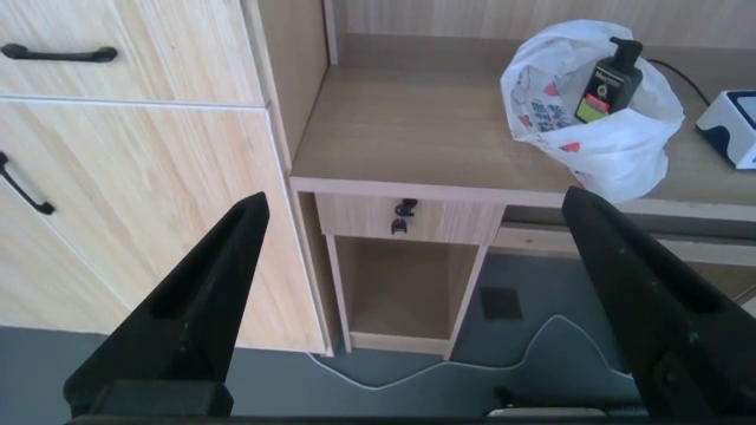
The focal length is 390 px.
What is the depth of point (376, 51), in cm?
74.5
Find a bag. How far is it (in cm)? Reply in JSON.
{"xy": [610, 149], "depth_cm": 46.6}
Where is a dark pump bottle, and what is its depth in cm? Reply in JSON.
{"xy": [616, 80], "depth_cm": 54.2}
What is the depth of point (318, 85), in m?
0.655
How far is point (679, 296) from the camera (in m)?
0.088
